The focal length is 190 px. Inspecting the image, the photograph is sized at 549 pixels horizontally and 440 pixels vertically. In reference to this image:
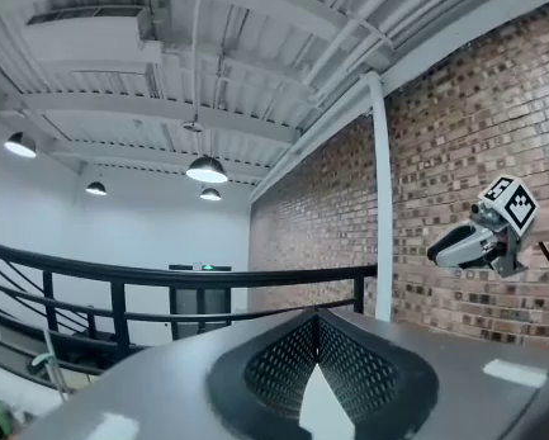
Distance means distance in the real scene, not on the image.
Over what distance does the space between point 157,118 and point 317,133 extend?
2263mm

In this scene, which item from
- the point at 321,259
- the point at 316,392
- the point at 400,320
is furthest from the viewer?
the point at 321,259

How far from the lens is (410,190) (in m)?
1.054

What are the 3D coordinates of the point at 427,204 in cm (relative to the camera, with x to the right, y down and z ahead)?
(91.7, -9.3, 91.9)

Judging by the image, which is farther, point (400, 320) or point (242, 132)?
point (242, 132)

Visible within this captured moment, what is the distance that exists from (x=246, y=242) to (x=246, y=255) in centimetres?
40.6

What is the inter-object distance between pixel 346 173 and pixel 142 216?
5.771m

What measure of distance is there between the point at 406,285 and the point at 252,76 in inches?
104.51

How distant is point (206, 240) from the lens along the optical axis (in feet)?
18.984

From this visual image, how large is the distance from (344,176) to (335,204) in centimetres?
30.5

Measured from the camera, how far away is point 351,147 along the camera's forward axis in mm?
1697

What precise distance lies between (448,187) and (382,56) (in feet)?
4.163

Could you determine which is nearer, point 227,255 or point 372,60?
point 372,60

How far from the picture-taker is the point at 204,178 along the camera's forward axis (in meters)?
2.525

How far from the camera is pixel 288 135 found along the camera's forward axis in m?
3.009

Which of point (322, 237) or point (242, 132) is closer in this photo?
point (322, 237)

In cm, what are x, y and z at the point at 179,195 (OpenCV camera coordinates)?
(-284.6, -70.0, 561.4)

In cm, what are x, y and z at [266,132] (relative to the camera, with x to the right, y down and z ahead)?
(-15.3, -137.8, 290.1)

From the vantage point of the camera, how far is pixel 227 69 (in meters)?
1.924

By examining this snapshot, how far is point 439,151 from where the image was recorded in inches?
33.17

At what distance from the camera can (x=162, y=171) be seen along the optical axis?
5.462m

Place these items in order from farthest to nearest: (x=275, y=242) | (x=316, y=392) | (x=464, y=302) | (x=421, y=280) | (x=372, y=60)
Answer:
(x=275, y=242) → (x=372, y=60) → (x=421, y=280) → (x=464, y=302) → (x=316, y=392)

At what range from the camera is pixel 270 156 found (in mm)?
4327
